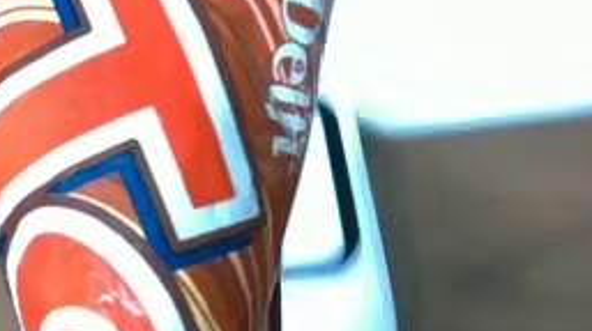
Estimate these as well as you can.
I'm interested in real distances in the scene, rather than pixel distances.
| dist the spot at pixel column 266, row 40 to the spot at pixel column 49, row 83 | 23 millimetres. |
| nearest to cam (the spot at pixel column 233, row 51|the spot at pixel column 544, row 17) | The spot at pixel column 233, row 51. |
| the spot at pixel column 86, row 65 depth | 70 millimetres. |
| farther from viewpoint the spot at pixel column 316, row 322 vs the spot at pixel column 266, row 40 | The spot at pixel column 316, row 322. |
| range to the spot at pixel column 153, row 247 | 66 millimetres. |
| distance from the spot at pixel column 544, row 17 to the spot at pixel column 86, row 65 | 362 millimetres. |
| depth reading for the spot at pixel column 49, row 83 | 69 millimetres. |
